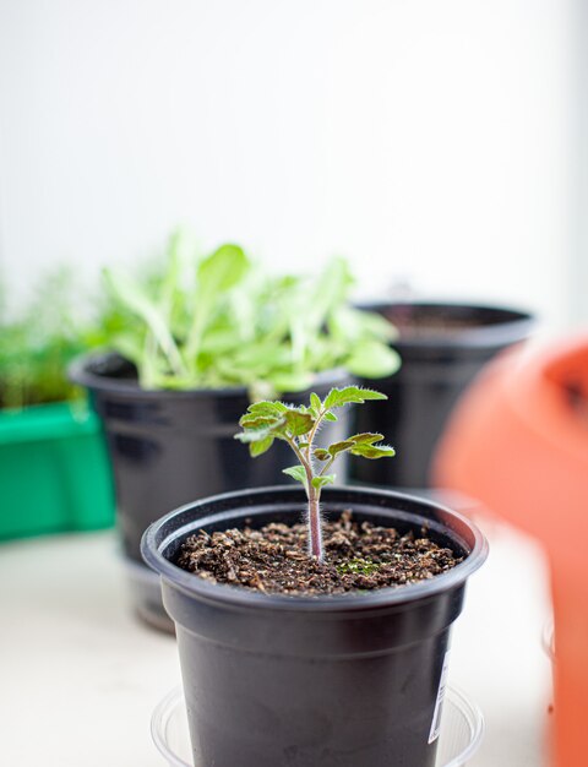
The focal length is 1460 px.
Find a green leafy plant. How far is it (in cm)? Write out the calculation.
Pixel: (241, 324)
Opposite edges: (112, 311), (393, 336)
Size in pixels = √((393 − 112)² + (336 − 311)²) = 282 px
True size ≈ 14.3 cm
Distance = focal length × true size ÷ size in pixels = 1460 × 14.3 ÷ 282 = 74.0 cm
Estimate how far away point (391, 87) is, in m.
0.978
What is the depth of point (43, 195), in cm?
88.4
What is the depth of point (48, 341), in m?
0.845
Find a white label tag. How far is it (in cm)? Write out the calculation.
Pixel: (440, 700)
Opposite edges: (431, 741), (448, 651)
Size in pixels = √((448 − 431)² + (741 − 651)²) = 92 px
True size ≈ 3.3 cm
Distance = focal length × true size ÷ size in pixels = 1460 × 3.3 ÷ 92 = 52.4 cm
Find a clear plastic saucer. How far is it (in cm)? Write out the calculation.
Pixel: (447, 754)
Opposite edges: (151, 732), (482, 729)
Size in pixels = √((482 − 151)² + (732 − 729)²) = 331 px
True size ≈ 12.9 cm
Distance = focal length × true size ÷ size in pixels = 1460 × 12.9 ÷ 331 = 56.9 cm
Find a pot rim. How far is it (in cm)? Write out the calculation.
Pixel: (308, 600)
Opposite edges: (143, 556), (486, 556)
Size in pixels = 486 − 143 = 343 px
True size ≈ 11.4 cm
Distance = focal length × true size ÷ size in pixels = 1460 × 11.4 ÷ 343 = 48.5 cm
